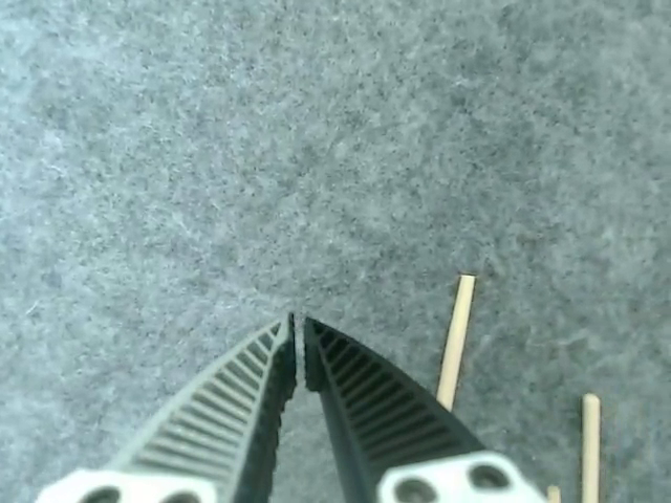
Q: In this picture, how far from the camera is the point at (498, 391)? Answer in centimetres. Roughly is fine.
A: 17 cm
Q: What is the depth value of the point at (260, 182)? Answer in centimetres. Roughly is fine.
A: 15 cm
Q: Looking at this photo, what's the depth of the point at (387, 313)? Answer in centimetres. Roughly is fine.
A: 16 cm
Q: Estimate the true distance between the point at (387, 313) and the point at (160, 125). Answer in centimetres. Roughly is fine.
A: 9 cm
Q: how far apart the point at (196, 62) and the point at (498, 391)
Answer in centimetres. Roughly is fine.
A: 15 cm
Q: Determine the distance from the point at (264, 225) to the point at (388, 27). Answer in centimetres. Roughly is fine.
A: 7 cm
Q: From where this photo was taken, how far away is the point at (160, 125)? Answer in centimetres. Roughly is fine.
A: 14 cm
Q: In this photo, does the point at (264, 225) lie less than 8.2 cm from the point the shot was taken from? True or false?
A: False
